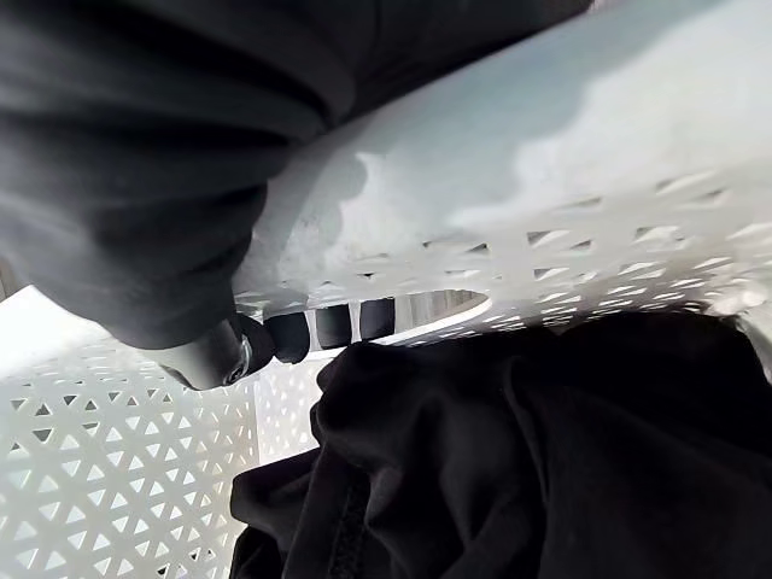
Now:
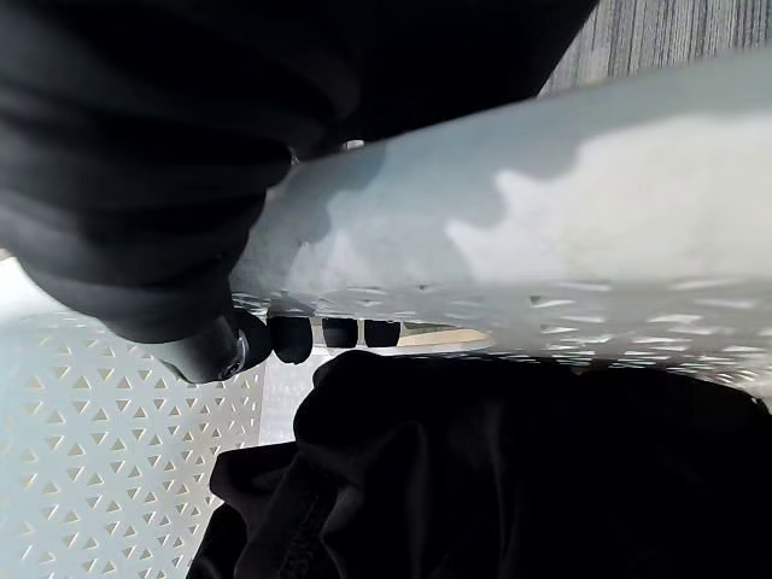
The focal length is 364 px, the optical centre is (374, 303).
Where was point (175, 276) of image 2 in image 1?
on the gripper
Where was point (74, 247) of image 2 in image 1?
on the gripper
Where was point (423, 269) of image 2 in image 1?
moved
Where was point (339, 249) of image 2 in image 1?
moved
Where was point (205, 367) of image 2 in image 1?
on the gripper
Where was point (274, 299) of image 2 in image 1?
on the gripper
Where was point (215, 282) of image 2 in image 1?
on the gripper
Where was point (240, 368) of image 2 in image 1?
on the gripper
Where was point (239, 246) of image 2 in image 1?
on the gripper
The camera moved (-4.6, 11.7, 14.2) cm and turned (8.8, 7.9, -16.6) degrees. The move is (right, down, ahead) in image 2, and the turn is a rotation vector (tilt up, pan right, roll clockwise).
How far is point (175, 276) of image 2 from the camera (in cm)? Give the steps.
Match in image 1: it moves with the camera, so can't triangulate
Estimated depth ≈ 5.5 cm
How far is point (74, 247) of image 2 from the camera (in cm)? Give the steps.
Match in image 1: it moves with the camera, so can't triangulate
Estimated depth ≈ 4.7 cm
